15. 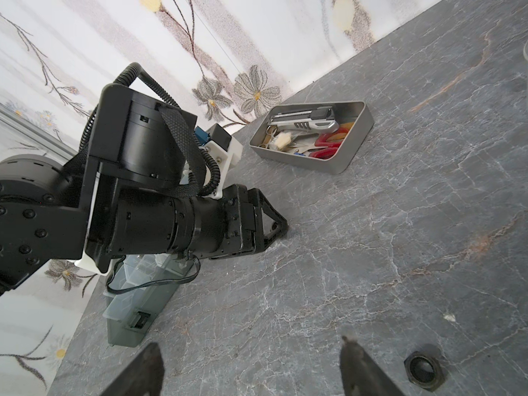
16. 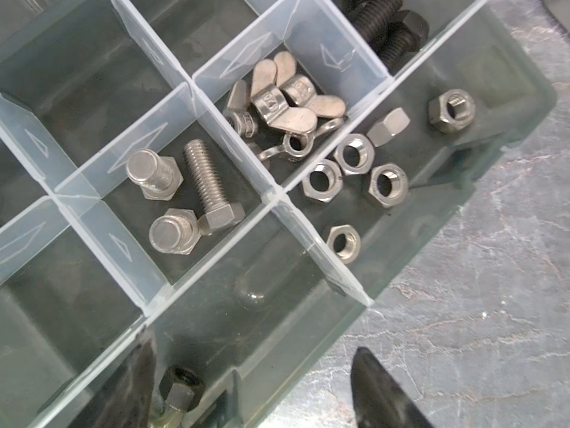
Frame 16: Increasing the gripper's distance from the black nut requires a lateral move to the right.
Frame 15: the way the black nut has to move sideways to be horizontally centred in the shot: left.
